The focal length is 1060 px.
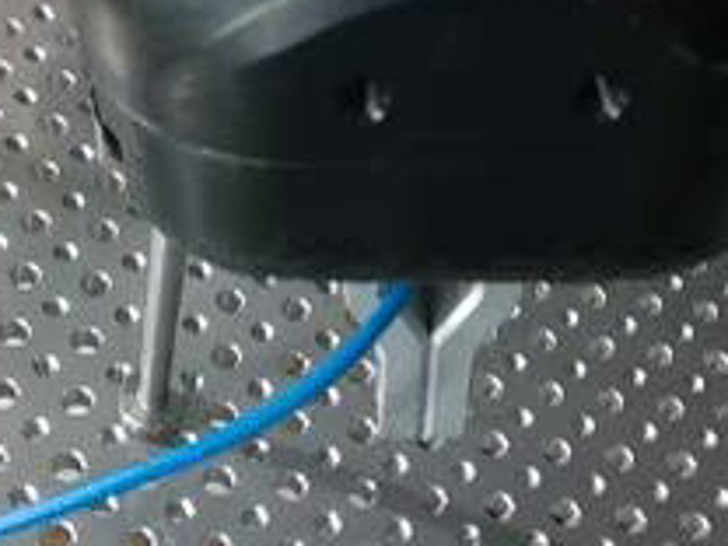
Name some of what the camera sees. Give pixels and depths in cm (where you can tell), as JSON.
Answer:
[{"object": "thin post", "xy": [159, 330], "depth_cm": 25.9}, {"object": "blue cable", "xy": [33, 516]}]

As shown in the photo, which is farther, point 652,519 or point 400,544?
point 652,519

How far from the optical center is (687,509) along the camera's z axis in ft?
1.034

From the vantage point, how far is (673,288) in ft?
1.204

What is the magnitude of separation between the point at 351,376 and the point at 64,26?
0.533 ft

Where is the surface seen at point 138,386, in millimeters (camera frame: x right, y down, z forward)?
(-61, 31, 283)

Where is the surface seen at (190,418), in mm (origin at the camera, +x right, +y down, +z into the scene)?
(-48, 41, 294)

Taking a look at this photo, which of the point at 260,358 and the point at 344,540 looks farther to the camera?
the point at 260,358

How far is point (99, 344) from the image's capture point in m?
0.304

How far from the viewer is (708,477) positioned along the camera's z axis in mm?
324

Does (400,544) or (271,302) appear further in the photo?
(271,302)

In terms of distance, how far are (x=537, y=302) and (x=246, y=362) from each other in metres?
0.100

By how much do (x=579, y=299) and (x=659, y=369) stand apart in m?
0.034

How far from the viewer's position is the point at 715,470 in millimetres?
326

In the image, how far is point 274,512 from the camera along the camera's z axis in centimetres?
28.4

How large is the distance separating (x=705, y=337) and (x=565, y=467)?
7.7 centimetres

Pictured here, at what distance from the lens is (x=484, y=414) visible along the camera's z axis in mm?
318

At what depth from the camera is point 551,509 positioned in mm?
305
